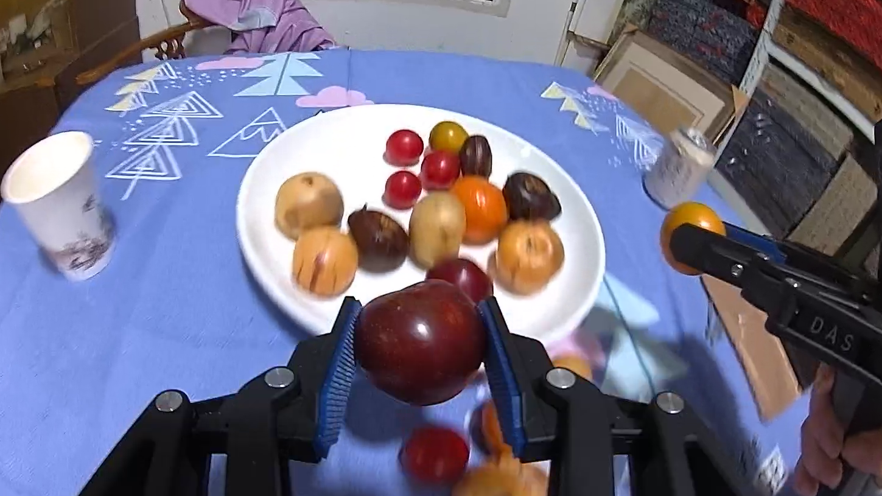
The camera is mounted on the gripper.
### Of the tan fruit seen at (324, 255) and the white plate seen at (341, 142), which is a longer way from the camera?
Depth comparison of the tan fruit seen at (324, 255) and the white plate seen at (341, 142): the farther is the white plate.

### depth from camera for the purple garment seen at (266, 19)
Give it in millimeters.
In this image, the depth of the purple garment seen at (266, 19) is roughly 835mm.

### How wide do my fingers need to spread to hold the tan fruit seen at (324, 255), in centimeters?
The tan fruit seen at (324, 255) is approximately 3.6cm in width.

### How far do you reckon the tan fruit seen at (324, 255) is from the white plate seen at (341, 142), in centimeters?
A straight line from the tan fruit seen at (324, 255) to the white plate seen at (341, 142) would be 14.1cm long.

